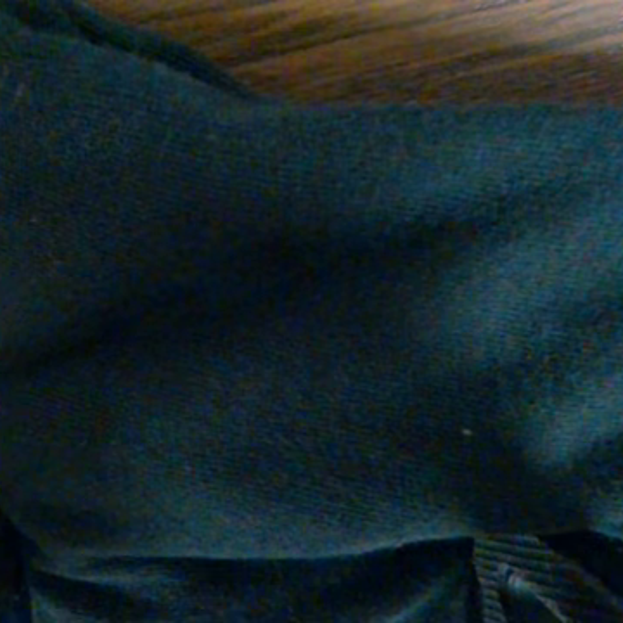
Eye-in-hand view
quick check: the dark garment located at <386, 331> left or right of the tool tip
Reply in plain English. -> The dark garment located at <386, 331> lies to the gripper's right.
